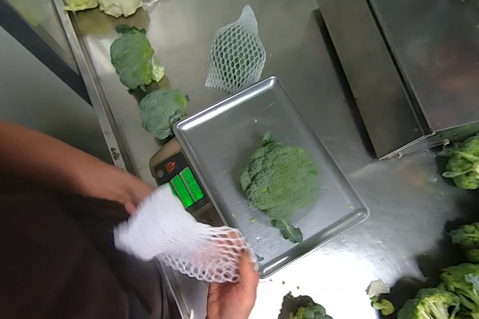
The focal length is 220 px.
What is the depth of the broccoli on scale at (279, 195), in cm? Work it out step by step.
Opposite edges: (305, 151), (272, 225)
Physical span ≈ 13.6 cm
Span in pixels = √((305 - 272)² + (225 - 151)²) = 81 px
Depth = focal length × physical span / span in pixels = 220 × 13.6 / 81 = 36.9 cm
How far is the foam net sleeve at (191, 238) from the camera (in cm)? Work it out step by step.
Opposite edges: (146, 197), (256, 269)
Physical span ≈ 17.1 cm
Span in pixels = √((256 - 146)² + (269 - 197)²) = 131 px
Depth = focal length × physical span / span in pixels = 220 × 17.1 / 131 = 28.7 cm
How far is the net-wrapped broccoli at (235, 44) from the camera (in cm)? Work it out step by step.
Opposite edges: (249, 4), (231, 94)
Physical span ≈ 22.2 cm
Span in pixels = √((249 - 231)² + (94 - 4)²) = 92 px
Depth = focal length × physical span / span in pixels = 220 × 22.2 / 92 = 53.1 cm
